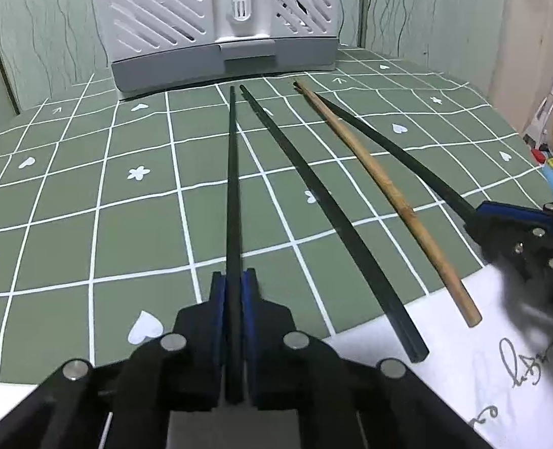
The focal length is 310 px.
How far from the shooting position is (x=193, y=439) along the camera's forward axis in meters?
0.084

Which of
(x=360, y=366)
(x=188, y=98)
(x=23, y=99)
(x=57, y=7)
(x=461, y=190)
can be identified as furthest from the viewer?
(x=23, y=99)

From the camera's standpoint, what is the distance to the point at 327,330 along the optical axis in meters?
0.118

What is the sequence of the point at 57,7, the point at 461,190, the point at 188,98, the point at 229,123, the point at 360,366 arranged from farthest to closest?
the point at 57,7, the point at 188,98, the point at 229,123, the point at 461,190, the point at 360,366

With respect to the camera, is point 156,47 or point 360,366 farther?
point 156,47

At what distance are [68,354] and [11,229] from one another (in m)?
0.099

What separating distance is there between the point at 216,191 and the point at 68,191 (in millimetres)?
97

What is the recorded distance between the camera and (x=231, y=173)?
17.8 cm

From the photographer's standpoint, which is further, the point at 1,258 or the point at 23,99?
the point at 23,99

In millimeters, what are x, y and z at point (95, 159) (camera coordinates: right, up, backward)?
(-124, 45, -186)

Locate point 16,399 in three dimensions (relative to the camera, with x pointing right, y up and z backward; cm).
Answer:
(-10.0, -7.4, -7.7)

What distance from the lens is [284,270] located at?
5.36 inches

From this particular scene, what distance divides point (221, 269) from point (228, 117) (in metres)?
0.134

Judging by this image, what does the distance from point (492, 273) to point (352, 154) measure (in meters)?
0.115

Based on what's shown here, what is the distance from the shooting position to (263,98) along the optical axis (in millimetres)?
250

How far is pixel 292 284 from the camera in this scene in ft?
0.431

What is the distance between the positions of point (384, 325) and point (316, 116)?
0.554 feet

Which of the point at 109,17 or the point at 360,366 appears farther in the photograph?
the point at 109,17

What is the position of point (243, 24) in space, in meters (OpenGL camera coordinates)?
(-0.025, 0.191, -0.253)

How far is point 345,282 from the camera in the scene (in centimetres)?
13.3

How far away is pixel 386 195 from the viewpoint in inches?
6.78

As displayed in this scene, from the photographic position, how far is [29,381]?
8.4 centimetres

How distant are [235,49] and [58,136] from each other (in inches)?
7.05
